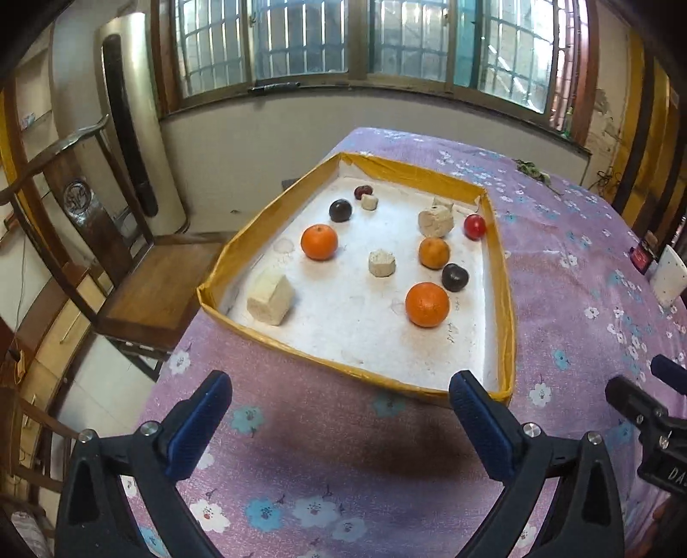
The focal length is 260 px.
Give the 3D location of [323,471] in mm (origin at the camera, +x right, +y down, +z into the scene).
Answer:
(-9, 106, 134)

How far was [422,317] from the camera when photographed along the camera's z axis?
0.187m

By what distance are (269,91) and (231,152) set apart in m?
0.486

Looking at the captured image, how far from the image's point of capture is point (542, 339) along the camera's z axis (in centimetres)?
19.2

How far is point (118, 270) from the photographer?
1.935 ft

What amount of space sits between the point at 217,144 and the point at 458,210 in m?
1.603

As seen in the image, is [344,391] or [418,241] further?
[418,241]

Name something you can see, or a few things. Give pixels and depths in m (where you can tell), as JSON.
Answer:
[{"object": "red cherry tomato", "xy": [474, 225], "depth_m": 0.274}, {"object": "dark red date", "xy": [362, 190], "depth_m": 0.323}, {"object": "wooden chair", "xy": [129, 274], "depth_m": 0.639}, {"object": "yellow-rimmed tray", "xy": [503, 299], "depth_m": 0.185}, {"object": "tall air conditioner", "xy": [138, 116]}]

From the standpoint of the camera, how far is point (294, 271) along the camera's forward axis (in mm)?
238

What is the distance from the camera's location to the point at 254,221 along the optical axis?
0.220 metres

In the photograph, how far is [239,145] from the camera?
1.334 meters

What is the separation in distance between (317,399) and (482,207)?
317 mm

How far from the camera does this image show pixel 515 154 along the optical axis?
1006 millimetres

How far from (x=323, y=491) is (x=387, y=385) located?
0.253ft

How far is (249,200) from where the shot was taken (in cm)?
163.7

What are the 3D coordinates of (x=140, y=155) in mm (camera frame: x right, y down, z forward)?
(-1176, -833, 1063)

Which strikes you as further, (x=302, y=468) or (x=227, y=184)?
(x=227, y=184)

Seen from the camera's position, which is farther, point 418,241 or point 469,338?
point 418,241
